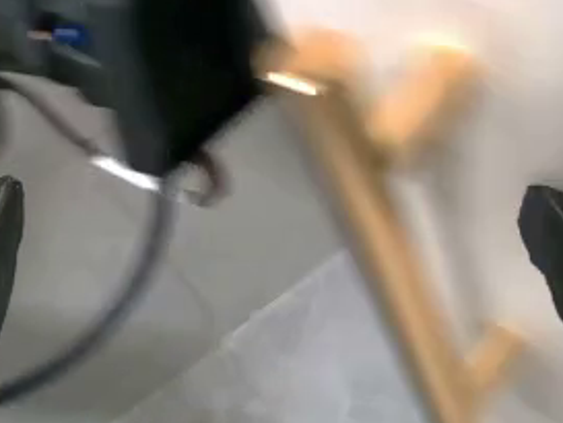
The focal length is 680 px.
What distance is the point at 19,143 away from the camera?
0.65m

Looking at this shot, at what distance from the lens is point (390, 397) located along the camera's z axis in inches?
32.18

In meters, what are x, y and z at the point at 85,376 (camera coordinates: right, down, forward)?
(-0.257, 0.216, 0.864)

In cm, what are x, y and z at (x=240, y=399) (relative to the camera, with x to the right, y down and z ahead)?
(-5.6, 24.7, 88.5)

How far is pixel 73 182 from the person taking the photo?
27.50 inches

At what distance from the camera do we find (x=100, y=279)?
788 millimetres

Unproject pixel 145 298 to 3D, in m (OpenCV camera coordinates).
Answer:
(-0.174, 0.110, 0.845)

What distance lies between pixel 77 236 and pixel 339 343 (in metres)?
0.36

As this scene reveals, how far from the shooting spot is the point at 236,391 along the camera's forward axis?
2.933ft

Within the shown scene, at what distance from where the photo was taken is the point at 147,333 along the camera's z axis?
874mm

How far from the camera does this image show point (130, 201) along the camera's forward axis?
75.0 centimetres

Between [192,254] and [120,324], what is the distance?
131mm

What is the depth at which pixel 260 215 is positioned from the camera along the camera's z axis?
2.806 feet

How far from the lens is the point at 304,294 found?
0.95m
